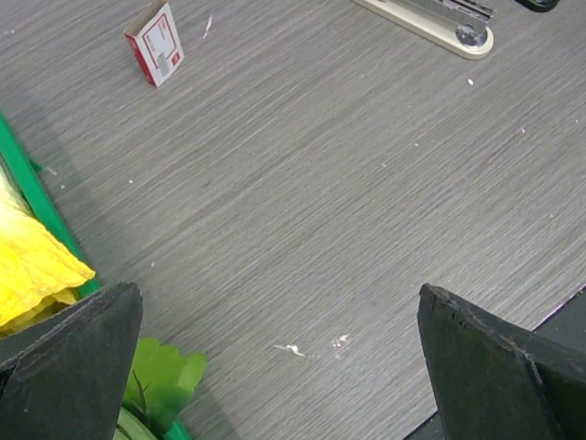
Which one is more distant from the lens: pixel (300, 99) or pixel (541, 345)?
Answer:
Pixel (300, 99).
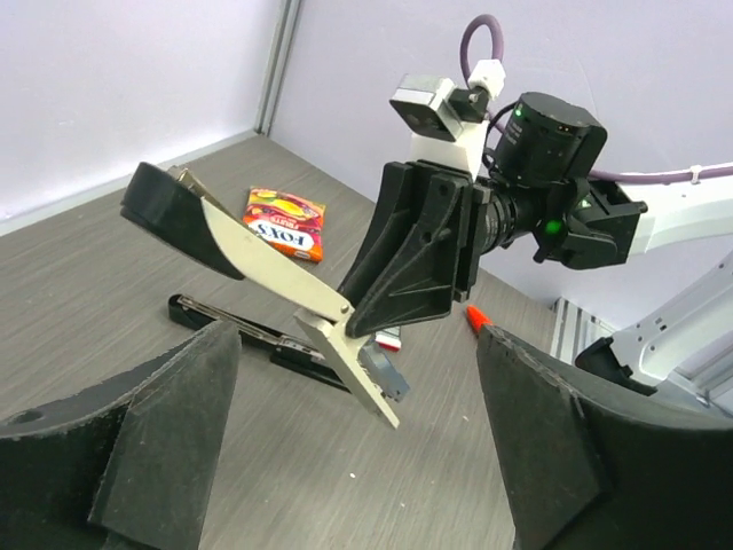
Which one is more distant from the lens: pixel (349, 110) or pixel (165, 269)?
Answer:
Pixel (349, 110).
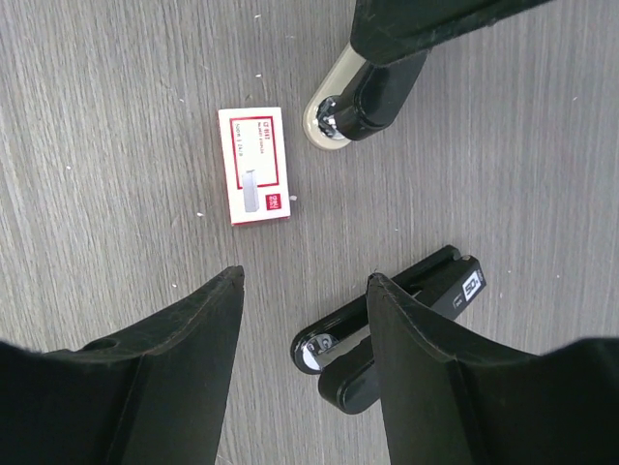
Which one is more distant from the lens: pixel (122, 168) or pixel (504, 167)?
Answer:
Pixel (504, 167).
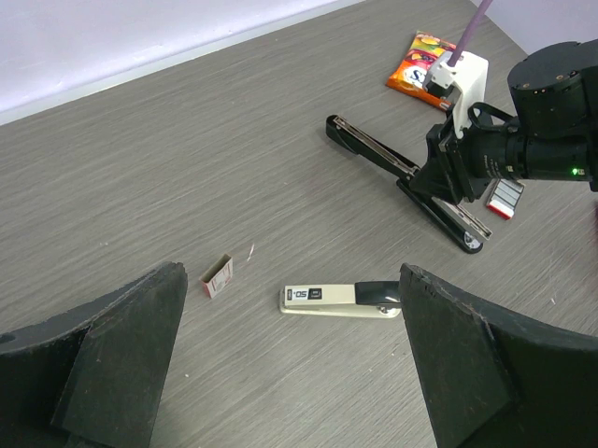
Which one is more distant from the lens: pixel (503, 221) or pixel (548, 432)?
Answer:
Pixel (503, 221).
